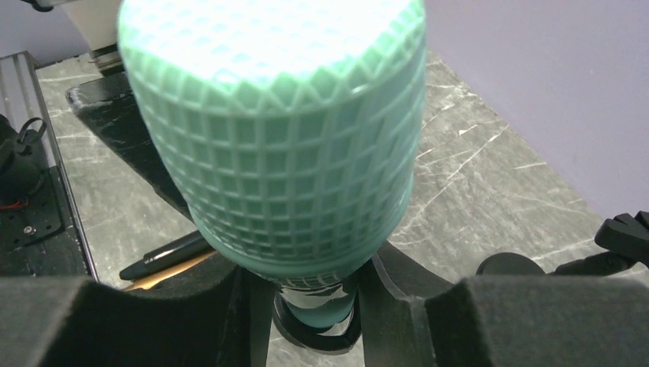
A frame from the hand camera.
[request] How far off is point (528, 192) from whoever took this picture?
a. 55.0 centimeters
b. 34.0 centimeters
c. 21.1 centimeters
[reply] a
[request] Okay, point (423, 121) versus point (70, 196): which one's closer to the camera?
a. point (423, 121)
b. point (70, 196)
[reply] b
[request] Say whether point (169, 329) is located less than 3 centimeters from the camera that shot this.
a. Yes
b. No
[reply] b
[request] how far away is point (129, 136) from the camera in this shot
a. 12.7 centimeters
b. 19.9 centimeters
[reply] a
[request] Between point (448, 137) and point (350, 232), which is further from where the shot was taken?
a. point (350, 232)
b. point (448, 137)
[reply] b
